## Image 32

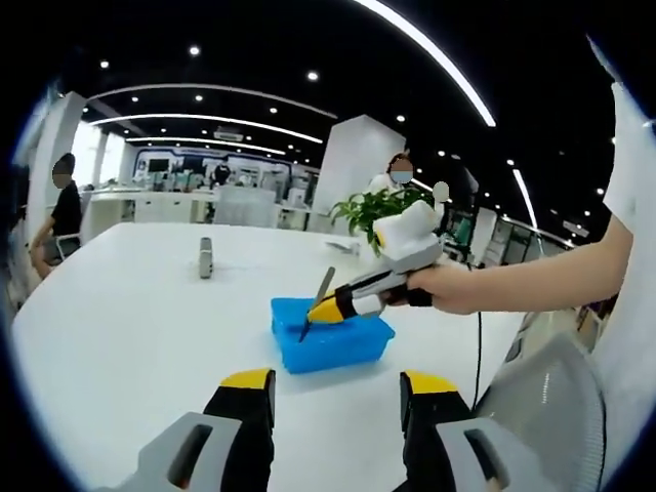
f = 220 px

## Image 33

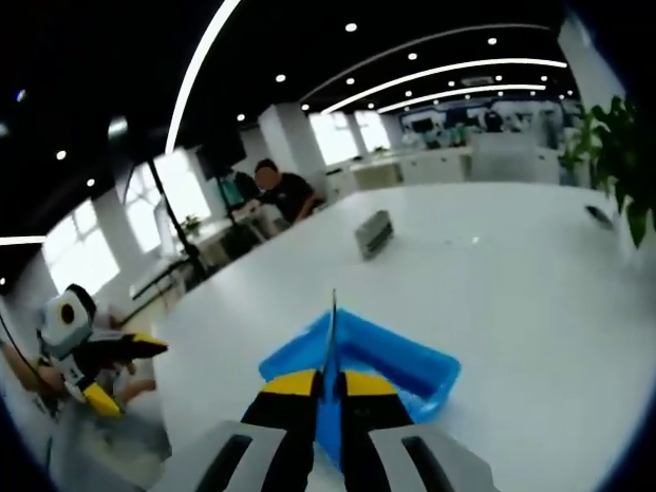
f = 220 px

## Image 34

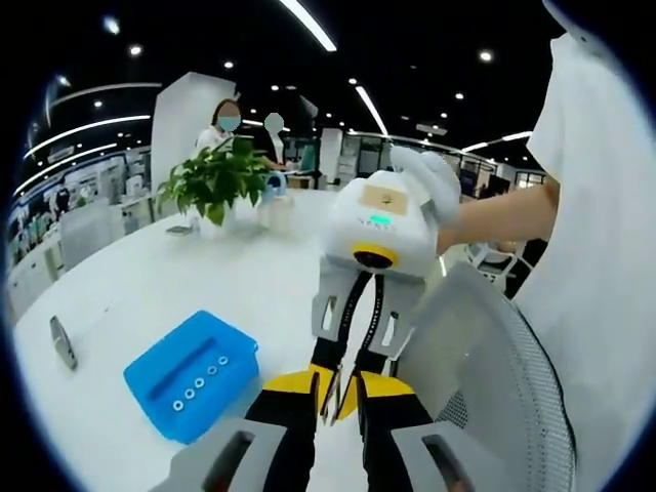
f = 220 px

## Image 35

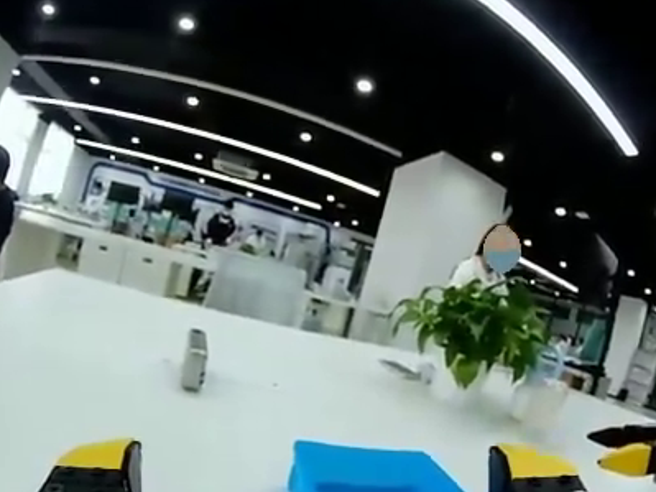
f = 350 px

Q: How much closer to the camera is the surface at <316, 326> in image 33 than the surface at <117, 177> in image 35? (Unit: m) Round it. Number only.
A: 4.7
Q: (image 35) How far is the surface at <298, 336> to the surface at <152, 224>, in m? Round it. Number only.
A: 4.6
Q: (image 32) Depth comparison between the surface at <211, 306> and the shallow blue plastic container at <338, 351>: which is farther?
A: surface at <211, 306>
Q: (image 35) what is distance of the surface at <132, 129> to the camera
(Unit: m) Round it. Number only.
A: 4.9
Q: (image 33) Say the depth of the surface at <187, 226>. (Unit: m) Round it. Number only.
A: 2.6
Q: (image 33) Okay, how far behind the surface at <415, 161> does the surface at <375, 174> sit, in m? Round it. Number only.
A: 0.8
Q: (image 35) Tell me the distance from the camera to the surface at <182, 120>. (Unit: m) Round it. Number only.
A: 4.4
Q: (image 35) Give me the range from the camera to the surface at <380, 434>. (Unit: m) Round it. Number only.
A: 0.5
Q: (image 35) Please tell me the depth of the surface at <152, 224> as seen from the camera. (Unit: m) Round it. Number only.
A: 4.9
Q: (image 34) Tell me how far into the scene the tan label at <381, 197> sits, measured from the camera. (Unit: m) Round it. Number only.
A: 0.1
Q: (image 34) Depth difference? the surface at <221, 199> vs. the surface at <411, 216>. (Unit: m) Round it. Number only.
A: 0.4
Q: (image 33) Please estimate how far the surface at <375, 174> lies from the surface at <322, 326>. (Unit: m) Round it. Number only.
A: 3.1
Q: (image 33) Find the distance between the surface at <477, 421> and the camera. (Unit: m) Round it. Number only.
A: 0.1
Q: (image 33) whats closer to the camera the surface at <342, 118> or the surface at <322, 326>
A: surface at <322, 326>
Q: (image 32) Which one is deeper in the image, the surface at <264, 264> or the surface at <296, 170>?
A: surface at <296, 170>
